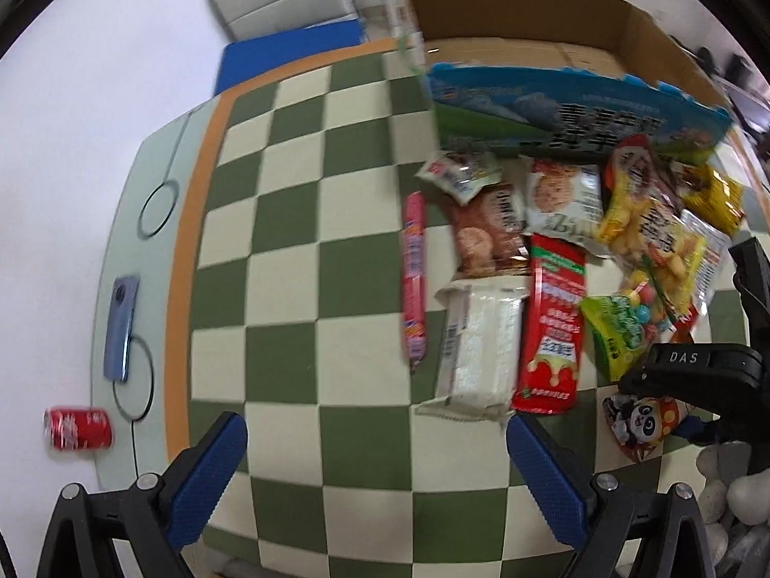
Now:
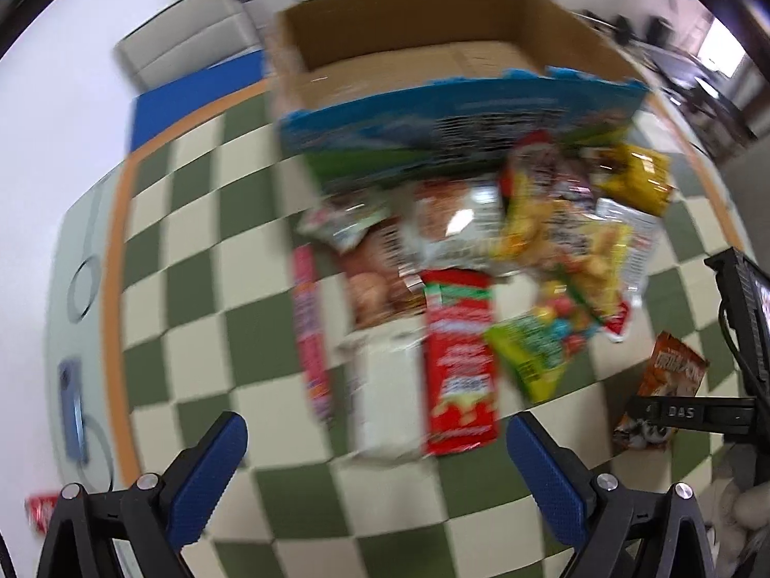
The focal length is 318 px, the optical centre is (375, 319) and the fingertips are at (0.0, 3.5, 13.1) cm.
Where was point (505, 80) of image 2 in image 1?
[619, 82]
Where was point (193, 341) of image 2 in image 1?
[281, 268]
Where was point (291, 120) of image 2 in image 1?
[432, 71]
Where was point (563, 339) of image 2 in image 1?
[644, 324]
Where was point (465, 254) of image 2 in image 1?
[566, 230]
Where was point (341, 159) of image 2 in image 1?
[468, 119]
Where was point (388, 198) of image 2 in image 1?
[501, 166]
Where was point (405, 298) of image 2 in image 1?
[510, 257]
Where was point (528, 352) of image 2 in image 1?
[616, 329]
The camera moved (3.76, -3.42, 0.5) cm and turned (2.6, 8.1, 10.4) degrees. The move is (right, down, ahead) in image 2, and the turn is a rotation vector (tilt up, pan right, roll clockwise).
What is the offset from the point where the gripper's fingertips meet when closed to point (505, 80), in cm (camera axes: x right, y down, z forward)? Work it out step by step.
Same point in image 1: (619, 82)
Lens distortion: too large to triangulate
Depth by eye ≈ 13.4 cm
Right of the camera ≈ 7.5 cm
Down from the camera ≈ -13.8 cm
Offset = (right, down, depth) − fingertips = (7.5, -13.8, 13.4) − (0.0, 3.5, 13.1) = (7.5, -17.3, 0.3) cm
Between the fingers? no
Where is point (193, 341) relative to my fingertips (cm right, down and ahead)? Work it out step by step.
Same point in image 1: (281, 268)
Lens distortion: too large to triangulate
Depth by eye ≈ 25.3 cm
Right of the camera ≈ -16.5 cm
Down from the camera ≈ 2.1 cm
Offset = (right, down, depth) − fingertips = (-16.5, 2.1, 25.3) − (0.0, 3.5, 13.1) = (-16.5, -1.4, 12.2) cm
Between the fingers? no
